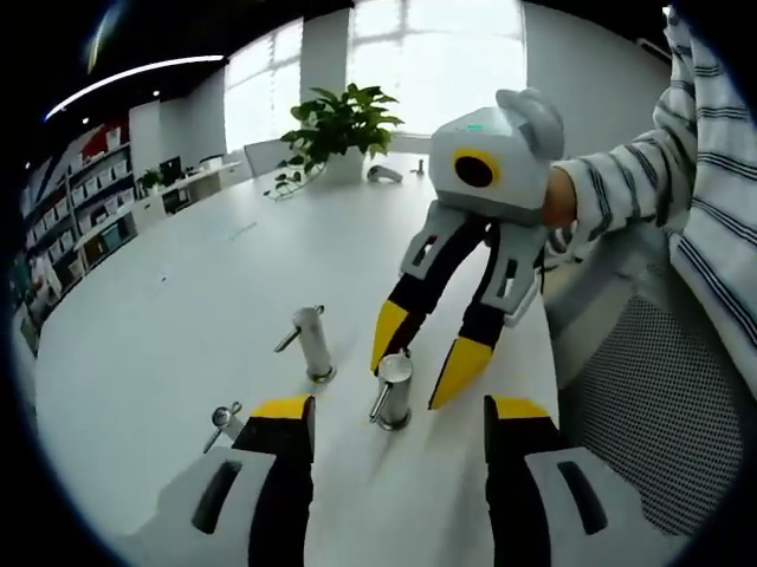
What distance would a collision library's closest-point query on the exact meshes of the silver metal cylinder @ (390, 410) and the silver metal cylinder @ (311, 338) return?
5.3cm

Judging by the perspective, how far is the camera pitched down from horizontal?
35 degrees

